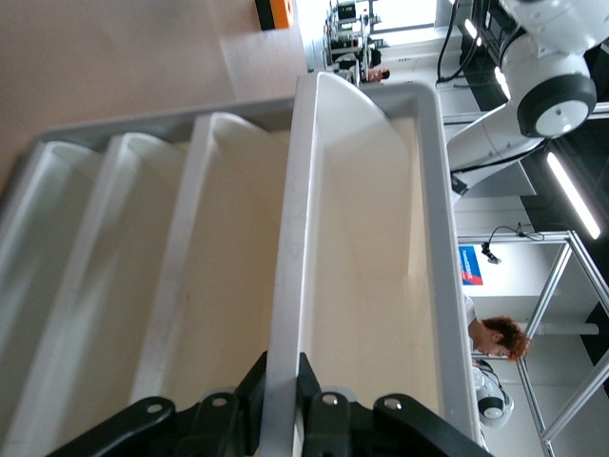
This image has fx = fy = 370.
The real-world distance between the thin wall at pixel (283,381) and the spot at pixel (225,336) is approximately 4 inches.
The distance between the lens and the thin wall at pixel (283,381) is 5 inches.
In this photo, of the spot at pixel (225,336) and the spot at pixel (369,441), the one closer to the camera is the spot at pixel (369,441).
